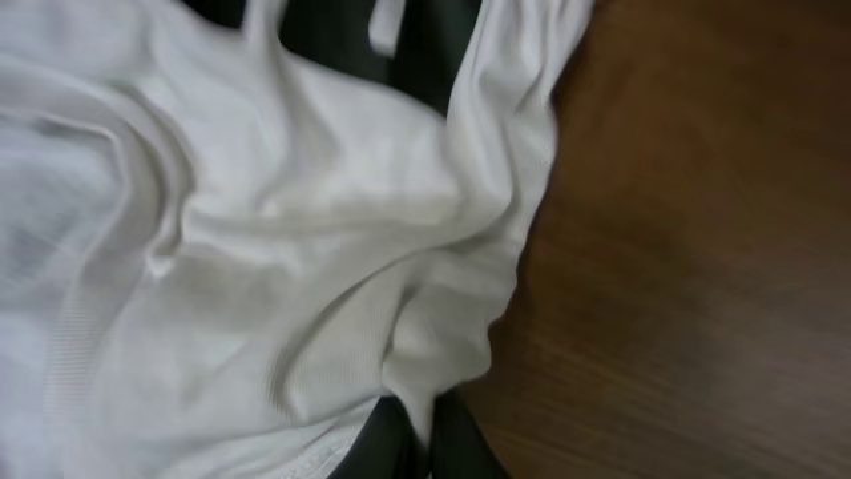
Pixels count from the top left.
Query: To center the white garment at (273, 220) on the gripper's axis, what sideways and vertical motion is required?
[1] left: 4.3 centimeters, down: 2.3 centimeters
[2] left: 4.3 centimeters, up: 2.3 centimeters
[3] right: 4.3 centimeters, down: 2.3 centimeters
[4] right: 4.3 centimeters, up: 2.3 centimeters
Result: 2
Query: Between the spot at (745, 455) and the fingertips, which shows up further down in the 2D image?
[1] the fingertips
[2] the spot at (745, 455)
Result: 2
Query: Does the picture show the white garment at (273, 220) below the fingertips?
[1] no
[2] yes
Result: 1
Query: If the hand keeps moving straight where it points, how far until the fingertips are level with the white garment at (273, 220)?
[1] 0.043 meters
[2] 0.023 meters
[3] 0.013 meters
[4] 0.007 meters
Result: 1
